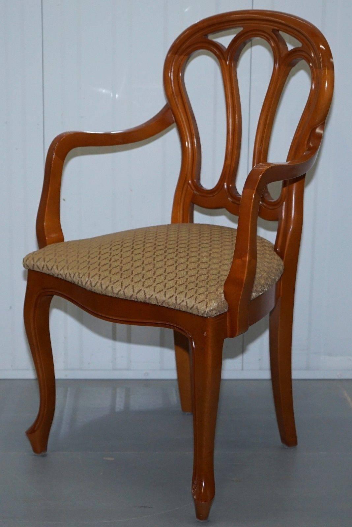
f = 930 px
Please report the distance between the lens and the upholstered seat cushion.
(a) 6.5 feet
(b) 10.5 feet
(a)
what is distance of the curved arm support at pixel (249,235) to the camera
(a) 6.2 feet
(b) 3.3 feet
(a)
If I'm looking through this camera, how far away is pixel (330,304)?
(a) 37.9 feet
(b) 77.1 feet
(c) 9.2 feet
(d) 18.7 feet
(c)
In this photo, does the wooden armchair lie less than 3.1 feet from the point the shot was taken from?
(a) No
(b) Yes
(a)
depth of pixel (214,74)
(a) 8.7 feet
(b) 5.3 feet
(a)
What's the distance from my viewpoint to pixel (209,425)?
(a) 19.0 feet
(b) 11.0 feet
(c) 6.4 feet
(c)
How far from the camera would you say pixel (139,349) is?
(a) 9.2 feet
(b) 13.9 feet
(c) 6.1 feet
(a)
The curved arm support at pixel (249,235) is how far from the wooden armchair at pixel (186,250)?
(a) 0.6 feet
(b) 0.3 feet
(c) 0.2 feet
(a)
